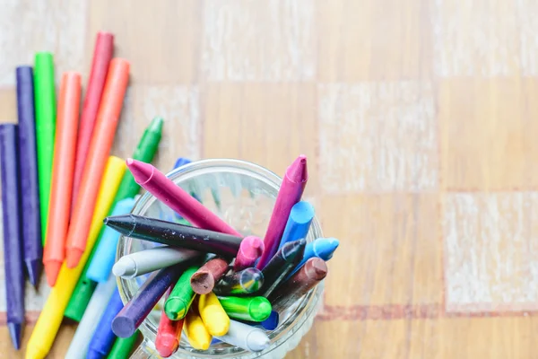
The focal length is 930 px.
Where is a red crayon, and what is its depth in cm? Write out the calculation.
Position in the image: (91, 105)
Edge pixels: (71, 209), (107, 33)
Size in pixels = sqrt((107 - 71)^2 + (209 - 33)^2) = 180 px
Actual size: about 7.4 cm
Depth = focal length * actual size / size in pixels = 930 * 7.4 / 180 = 38.2 cm
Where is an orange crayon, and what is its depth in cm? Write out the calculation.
Position in the image: (61, 176)
Edge pixels: (50, 285), (72, 72)
Size in pixels = sqrt((72 - 50)^2 + (285 - 72)^2) = 214 px
Actual size: about 8.6 cm
Depth = focal length * actual size / size in pixels = 930 * 8.6 / 214 = 37.4 cm
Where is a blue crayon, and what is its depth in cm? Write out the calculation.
Position in the image: (108, 246)
Edge pixels: (95, 281), (125, 198)
Size in pixels = sqrt((125 - 95)^2 + (281 - 198)^2) = 88 px
Actual size: about 3.5 cm
Depth = focal length * actual size / size in pixels = 930 * 3.5 / 88 = 37.0 cm
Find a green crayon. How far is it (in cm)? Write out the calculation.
Position in the image: (121, 193)
Edge pixels: (71, 317), (159, 118)
Size in pixels = sqrt((159 - 71)^2 + (317 - 118)^2) = 218 px
Actual size: about 8.8 cm
Depth = focal length * actual size / size in pixels = 930 * 8.8 / 218 = 37.5 cm
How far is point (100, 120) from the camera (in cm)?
38.1
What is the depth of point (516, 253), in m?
0.383
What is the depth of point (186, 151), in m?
0.386
